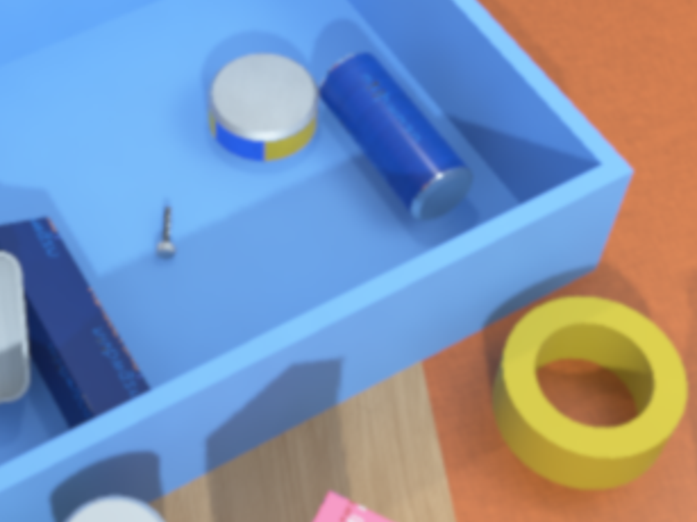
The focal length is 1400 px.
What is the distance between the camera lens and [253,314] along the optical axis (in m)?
0.992

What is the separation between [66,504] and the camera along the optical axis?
2.775 feet

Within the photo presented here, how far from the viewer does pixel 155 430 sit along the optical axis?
83.4cm

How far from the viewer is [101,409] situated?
2.921 ft
